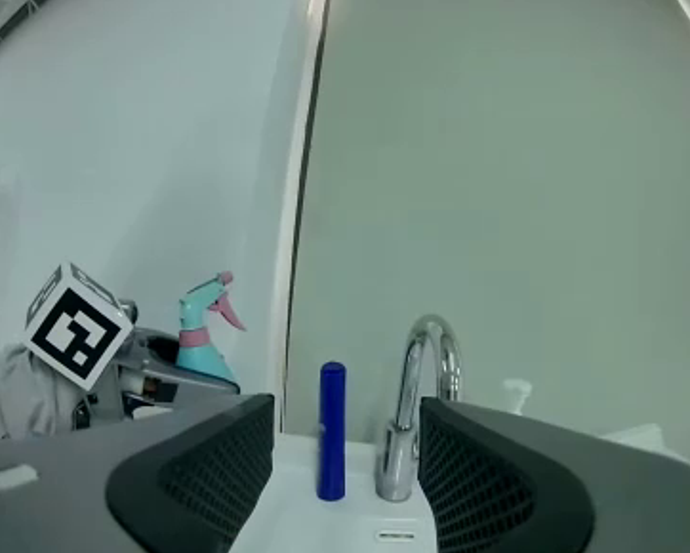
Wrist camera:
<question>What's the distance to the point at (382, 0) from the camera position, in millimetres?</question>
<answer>628 mm</answer>
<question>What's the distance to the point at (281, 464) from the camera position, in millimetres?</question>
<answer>372 mm</answer>
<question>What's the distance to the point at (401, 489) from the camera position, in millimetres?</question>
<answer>328 mm</answer>
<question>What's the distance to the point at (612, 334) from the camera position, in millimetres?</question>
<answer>506 mm</answer>
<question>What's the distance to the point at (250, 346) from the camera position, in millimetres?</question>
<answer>470 mm</answer>
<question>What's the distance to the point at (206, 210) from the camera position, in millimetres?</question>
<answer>471 mm</answer>
